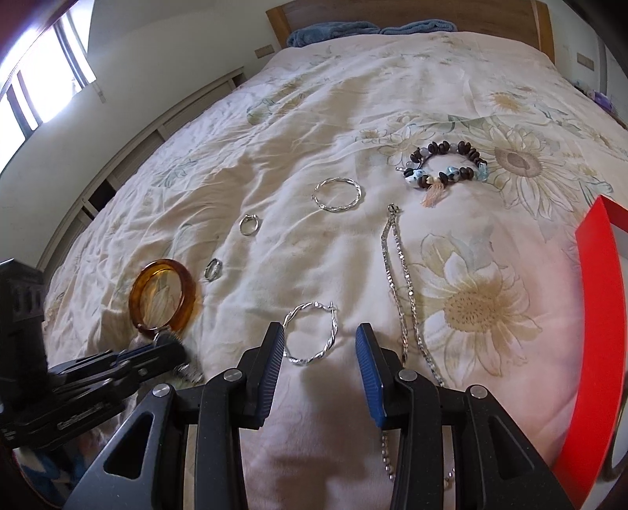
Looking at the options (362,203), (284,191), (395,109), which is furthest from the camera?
(395,109)

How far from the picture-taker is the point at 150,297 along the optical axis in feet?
0.610

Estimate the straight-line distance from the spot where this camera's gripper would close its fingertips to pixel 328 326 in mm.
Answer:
7

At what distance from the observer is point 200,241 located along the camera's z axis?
0.208 m

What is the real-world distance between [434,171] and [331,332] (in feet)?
0.466

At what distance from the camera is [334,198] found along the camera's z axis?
0.627 feet

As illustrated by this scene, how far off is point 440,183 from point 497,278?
0.080 meters

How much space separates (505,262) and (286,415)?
14.9 cm

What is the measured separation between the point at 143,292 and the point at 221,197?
126mm

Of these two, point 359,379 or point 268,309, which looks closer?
point 359,379

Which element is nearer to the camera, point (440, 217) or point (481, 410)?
point (481, 410)

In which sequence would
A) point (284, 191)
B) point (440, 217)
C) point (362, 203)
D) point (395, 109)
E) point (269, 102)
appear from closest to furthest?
point (440, 217) → point (362, 203) → point (284, 191) → point (395, 109) → point (269, 102)

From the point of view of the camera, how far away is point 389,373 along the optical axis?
0.263 feet

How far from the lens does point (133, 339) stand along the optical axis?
0.169 m

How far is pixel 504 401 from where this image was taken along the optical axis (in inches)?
3.10

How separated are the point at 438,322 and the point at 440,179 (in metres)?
0.103

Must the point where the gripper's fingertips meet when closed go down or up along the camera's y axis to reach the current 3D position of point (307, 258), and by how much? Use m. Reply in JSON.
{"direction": "up", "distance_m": 0.042}

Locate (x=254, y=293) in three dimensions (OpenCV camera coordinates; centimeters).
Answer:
(-4.5, 1.8, 16.2)

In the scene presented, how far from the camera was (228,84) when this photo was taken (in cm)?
142.9

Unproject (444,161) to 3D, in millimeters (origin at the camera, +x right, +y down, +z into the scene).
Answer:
(100, -85, 162)

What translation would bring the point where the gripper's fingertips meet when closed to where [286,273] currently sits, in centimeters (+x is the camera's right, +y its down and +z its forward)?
(-2.4, -3.2, 3.4)

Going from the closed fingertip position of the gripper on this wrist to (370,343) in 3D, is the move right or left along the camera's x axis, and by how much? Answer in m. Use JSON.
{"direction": "right", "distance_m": 0.020}

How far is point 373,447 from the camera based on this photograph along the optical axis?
0.092 m

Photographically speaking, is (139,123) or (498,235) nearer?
(498,235)

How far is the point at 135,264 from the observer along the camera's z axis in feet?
0.659

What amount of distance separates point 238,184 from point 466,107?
30.7 cm

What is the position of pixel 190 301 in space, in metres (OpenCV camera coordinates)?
(-0.107, 0.028, 0.179)
